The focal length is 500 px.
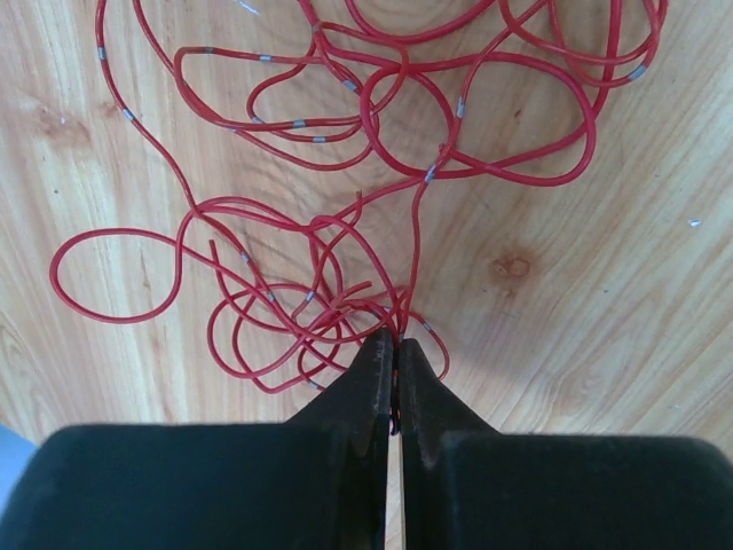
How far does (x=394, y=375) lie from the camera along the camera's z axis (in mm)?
112

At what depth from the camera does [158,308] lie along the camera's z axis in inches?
8.66

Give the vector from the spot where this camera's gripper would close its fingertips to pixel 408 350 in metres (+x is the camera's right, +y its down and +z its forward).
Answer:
(0.001, -0.001, -0.026)

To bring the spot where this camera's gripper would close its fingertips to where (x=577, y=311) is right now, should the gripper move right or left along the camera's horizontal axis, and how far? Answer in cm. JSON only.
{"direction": "right", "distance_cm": 4.8}

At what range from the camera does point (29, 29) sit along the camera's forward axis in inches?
6.58

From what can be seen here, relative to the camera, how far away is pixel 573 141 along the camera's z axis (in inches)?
4.28

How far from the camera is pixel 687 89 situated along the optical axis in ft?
0.308

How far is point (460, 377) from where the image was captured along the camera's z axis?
164 millimetres

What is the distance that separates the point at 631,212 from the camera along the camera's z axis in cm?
11.1

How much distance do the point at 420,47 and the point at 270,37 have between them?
0.042 meters

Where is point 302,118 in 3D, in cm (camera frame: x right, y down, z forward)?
(-1.7, -4.3, 13.8)

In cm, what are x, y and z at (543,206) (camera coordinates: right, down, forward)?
(4.4, -1.7, 12.0)

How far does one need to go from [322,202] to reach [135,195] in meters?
0.082

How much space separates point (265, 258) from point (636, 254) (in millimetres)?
117

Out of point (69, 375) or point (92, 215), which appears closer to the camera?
point (92, 215)

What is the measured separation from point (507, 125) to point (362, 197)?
0.153 feet

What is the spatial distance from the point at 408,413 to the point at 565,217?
65 millimetres

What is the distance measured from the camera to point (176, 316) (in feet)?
0.727

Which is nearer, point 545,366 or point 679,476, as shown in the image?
point 679,476

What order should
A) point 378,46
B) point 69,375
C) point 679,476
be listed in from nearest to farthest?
point 679,476 < point 378,46 < point 69,375

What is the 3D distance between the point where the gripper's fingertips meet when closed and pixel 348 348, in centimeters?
3.7

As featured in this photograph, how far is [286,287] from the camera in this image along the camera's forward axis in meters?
0.176

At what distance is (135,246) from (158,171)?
0.045m

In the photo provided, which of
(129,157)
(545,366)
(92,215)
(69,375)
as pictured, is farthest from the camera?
(69,375)

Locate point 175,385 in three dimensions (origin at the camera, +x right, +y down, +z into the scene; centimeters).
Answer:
(-9.7, 5.6, 25.7)

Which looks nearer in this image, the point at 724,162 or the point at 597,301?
the point at 724,162

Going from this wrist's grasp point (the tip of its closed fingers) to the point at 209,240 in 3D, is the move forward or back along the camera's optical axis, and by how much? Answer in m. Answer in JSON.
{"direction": "forward", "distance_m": 0.035}
